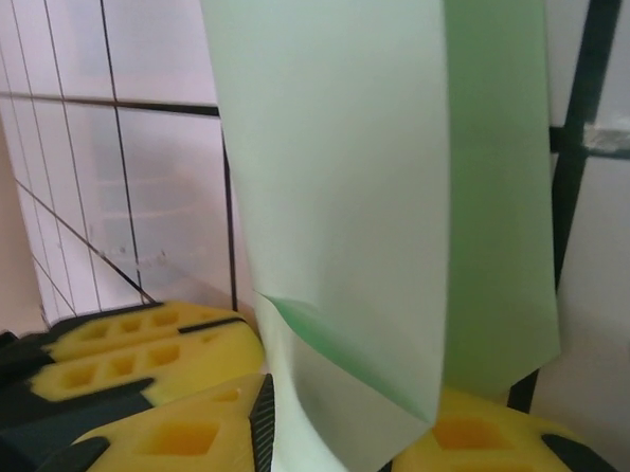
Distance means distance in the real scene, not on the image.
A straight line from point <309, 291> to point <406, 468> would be 51 millimetres long.
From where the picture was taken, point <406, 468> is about 63 millimetres away.
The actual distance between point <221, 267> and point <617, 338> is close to 122 millimetres.
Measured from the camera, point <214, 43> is 120 millimetres away.
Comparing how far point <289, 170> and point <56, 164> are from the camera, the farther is point <56, 164>.
